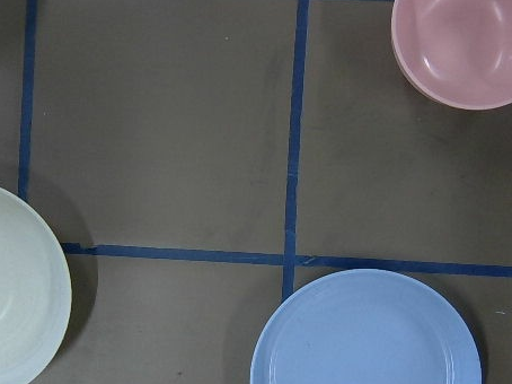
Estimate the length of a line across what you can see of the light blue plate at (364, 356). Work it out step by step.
Real size: about 20.2 cm
Edge pixels: (250, 377), (480, 377)
Apparent size = 480 - 250 = 230 px
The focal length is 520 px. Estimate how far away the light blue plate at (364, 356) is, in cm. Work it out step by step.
Depth = focal length * real size / apparent size = 520 * 20.2 / 230 = 45.7 cm
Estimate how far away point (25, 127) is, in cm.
48.2
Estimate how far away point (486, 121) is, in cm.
47.1
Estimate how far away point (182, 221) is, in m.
0.481
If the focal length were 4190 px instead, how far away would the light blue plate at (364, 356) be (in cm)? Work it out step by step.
Depth = focal length * real size / apparent size = 4190 * 20.2 / 230 = 368.0 cm
